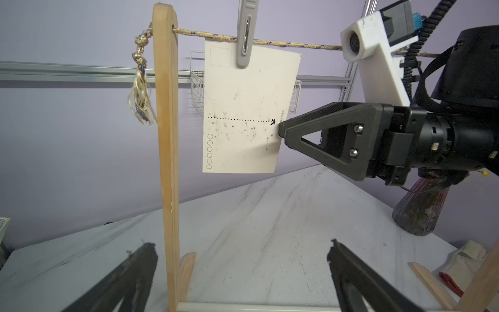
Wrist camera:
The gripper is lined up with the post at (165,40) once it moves 6.6 cm to the left and 10.0 cm up.
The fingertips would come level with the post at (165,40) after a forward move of 10.5 cm.
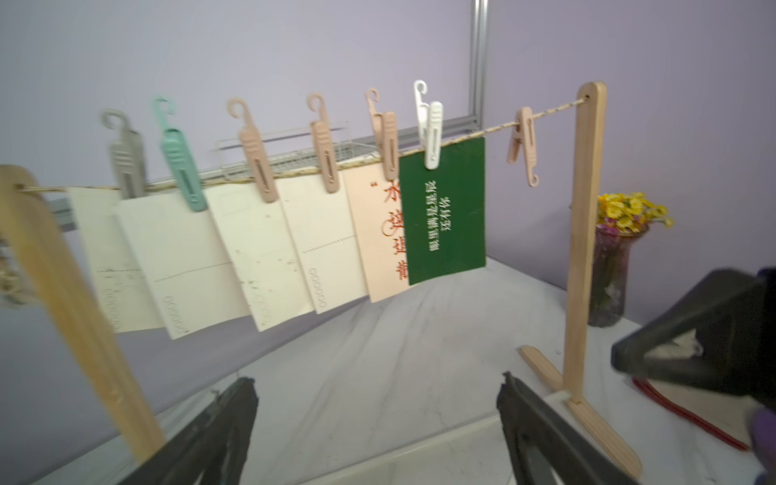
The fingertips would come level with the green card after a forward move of 20.9 cm.
